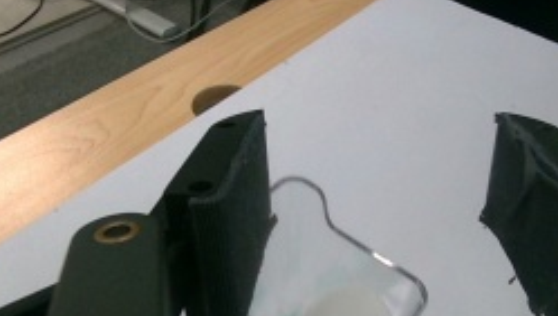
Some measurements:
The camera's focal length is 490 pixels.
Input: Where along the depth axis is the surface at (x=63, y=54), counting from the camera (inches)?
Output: Approximately 58.7 in.
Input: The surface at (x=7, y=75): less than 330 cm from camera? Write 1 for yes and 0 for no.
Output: 1
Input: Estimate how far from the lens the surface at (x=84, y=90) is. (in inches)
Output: Approximately 54.1 in.
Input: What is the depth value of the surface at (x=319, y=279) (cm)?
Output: 19.1 cm.
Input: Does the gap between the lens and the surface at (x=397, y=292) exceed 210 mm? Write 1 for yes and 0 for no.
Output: 0
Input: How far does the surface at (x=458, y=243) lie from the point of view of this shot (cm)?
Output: I'd estimate 26.8 cm.
